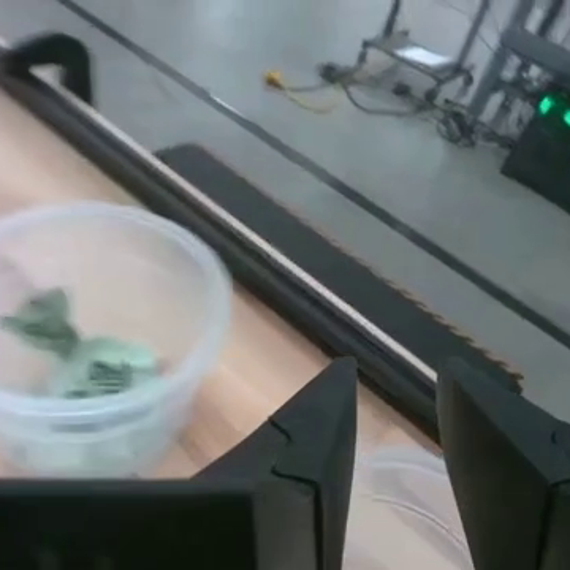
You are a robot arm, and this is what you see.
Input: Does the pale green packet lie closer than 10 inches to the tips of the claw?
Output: yes
